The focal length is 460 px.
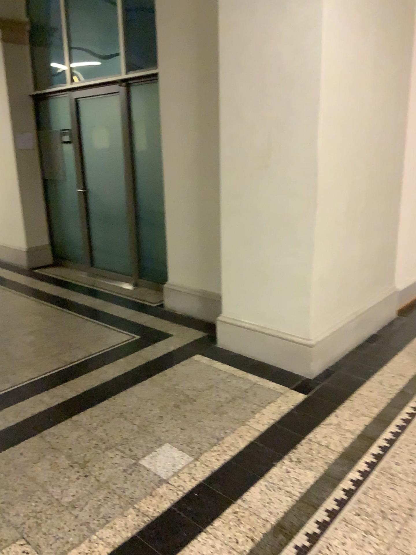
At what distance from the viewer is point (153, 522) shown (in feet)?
6.27

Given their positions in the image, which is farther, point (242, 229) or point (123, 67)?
point (123, 67)

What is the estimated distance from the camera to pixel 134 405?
278cm

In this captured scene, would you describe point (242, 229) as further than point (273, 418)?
Yes

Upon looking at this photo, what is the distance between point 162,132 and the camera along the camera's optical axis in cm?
414

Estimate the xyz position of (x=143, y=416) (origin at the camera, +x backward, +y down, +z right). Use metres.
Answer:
(-2.66, 0.83, -0.37)

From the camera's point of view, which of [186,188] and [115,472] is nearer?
[115,472]

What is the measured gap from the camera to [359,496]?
2.03 metres

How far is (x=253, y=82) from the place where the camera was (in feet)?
9.67

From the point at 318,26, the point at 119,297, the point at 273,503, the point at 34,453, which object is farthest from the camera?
the point at 119,297

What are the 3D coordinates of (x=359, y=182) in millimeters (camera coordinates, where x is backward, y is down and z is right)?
(-3146, -606, 1035)

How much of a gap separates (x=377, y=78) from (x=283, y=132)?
83cm

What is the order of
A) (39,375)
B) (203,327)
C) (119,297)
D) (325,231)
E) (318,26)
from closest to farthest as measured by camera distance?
(318,26), (325,231), (39,375), (203,327), (119,297)

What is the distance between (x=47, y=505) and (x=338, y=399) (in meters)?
1.69

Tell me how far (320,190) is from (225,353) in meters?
1.40

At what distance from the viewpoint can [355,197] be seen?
10.3ft

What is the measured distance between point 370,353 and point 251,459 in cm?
152

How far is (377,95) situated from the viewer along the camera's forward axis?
316 cm

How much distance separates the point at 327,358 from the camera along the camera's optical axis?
3.15m

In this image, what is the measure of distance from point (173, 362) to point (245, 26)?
2.28 m

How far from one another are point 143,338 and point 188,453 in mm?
1541

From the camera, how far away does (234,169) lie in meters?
3.19

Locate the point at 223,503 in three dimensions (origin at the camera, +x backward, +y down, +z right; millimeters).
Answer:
(-2008, 1002, 69)
